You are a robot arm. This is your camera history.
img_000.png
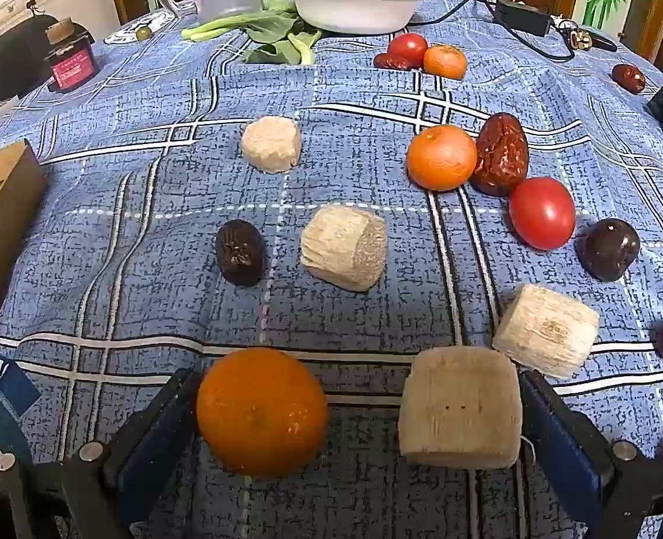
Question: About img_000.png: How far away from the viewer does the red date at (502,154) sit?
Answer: 14.3 centimetres.

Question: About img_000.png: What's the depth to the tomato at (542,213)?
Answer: 12.4 centimetres.

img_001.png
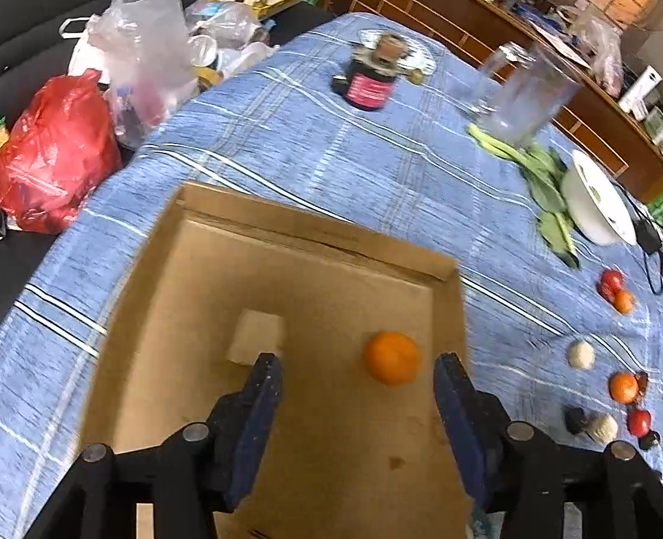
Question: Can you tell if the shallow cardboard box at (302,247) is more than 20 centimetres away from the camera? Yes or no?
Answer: Yes.

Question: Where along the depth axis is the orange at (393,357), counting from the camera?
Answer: 21.1 centimetres.

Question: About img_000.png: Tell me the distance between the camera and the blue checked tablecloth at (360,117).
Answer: 19.6 centimetres.

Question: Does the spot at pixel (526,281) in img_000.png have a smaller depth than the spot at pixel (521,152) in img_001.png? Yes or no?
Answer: Yes.

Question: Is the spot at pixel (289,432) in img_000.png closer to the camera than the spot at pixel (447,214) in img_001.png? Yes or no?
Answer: Yes.

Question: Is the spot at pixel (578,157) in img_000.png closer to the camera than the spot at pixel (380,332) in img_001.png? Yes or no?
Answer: Yes.

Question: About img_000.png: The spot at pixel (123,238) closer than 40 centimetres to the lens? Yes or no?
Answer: Yes.

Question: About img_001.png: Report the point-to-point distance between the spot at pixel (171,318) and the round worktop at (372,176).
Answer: 19.3 centimetres.

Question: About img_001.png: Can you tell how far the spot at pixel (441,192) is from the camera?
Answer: 33.9 centimetres.

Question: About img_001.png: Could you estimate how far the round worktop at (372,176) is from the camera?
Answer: 29.5 centimetres.

